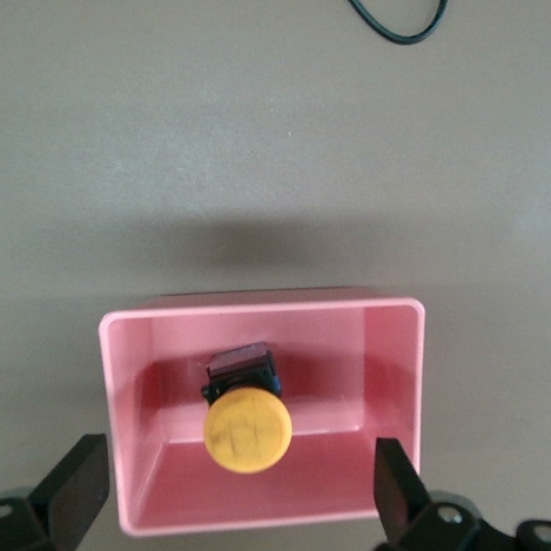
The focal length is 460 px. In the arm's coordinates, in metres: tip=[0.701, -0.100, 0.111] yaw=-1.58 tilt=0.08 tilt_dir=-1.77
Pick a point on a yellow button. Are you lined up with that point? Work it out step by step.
Yellow button: pixel (247, 423)
Spot straight below the gripper: (243, 414)
Error right in the image ≈ 0.002 m
Error up in the image ≈ -0.004 m
Image right, in the arm's axes = (cos(yaw), sin(yaw)) = (cos(-1.58), sin(-1.58)) = (-0.009, -1.000)
Image up, in the arm's axes = (-sin(yaw), cos(yaw)) = (1.000, -0.009)
Move = error right × image right + error up × image up = 0.002 × (-0.009, -1.000) + (-0.004) × (1.000, -0.009) = (-0.004, -0.002) m
New position = tip + move = (0.701, -0.100) + (-0.004, -0.002) = (0.697, -0.102) m
Length of the move = √((-0.004)² + (-0.002)²) = 0.004 m
Lined up (within 0.02 m)? 0.004 < 0.02, so yes
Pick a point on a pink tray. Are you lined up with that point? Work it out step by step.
Pink tray: pixel (347, 345)
Spot straight below the gripper: (243, 414)
Error right in the image ≈ 0.066 m
Error up in the image ≈ 0.005 m
Image right, in the arm's axes = (cos(yaw), sin(yaw)) = (cos(-1.58), sin(-1.58)) = (-0.009, -1.000)
Image up, in the arm's axes = (-sin(yaw), cos(yaw)) = (1.000, -0.009)
Move = error right × image right + error up × image up = 0.066 × (-0.009, -1.000) + 0.005 × (1.000, -0.009) = (0.004, -0.066) m
New position = tip + move = (0.701, -0.100) + (0.004, -0.066) = (0.705, -0.166) m
Length of the move = √(0.004² + (-0.066)²) = 0.066 m
Lined up (within 0.02 m)? 0.066 ≥ 0.02, so no
